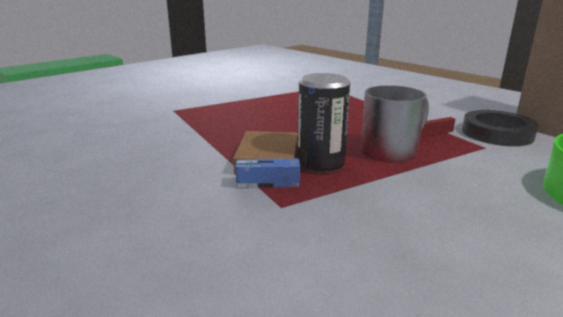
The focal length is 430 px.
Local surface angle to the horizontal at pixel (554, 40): 90°
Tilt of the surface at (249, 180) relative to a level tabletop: 90°
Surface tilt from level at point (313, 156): 90°
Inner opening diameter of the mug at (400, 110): 80 millimetres
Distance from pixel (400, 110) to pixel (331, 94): 109 millimetres
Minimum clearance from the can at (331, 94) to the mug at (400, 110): 40 millimetres
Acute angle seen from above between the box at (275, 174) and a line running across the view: 2°
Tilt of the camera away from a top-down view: 66°
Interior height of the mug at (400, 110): 88 millimetres
